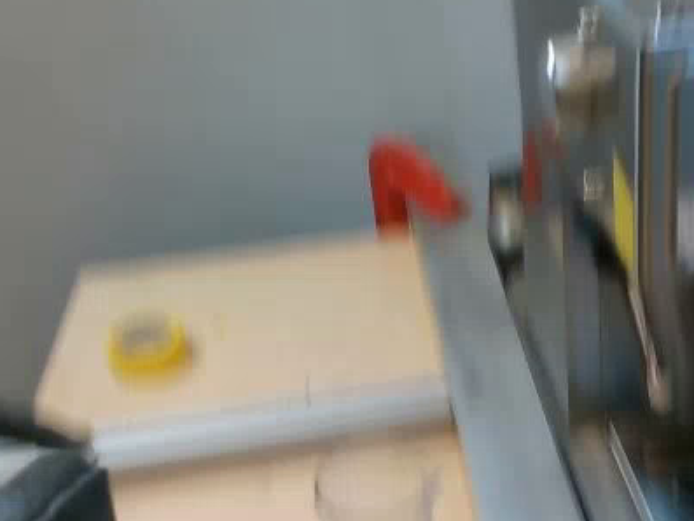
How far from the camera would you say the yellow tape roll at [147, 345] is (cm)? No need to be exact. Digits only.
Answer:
79
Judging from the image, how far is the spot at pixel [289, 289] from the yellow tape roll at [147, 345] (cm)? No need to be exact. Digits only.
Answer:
13
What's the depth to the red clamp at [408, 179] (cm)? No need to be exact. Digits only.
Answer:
88
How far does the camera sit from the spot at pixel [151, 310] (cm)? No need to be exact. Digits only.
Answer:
87
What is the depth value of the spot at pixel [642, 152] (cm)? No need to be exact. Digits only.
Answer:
37
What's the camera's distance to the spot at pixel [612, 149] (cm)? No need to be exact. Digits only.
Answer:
40
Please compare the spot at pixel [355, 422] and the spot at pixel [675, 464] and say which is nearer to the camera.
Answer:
spot at pixel [675, 464]
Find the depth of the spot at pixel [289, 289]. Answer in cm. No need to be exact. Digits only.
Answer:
86
